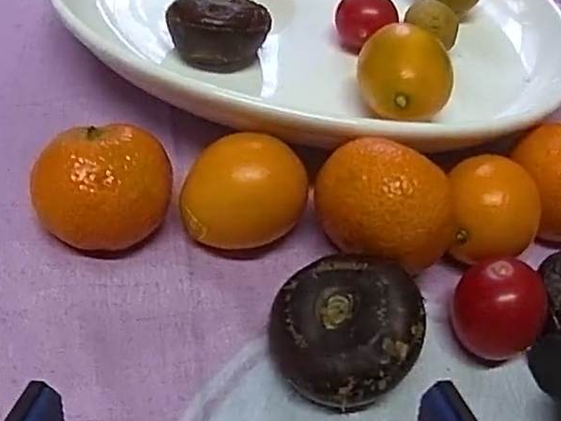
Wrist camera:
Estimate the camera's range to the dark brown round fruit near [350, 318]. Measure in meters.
0.148 meters.
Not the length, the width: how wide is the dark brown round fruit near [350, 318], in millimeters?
41 millimeters.
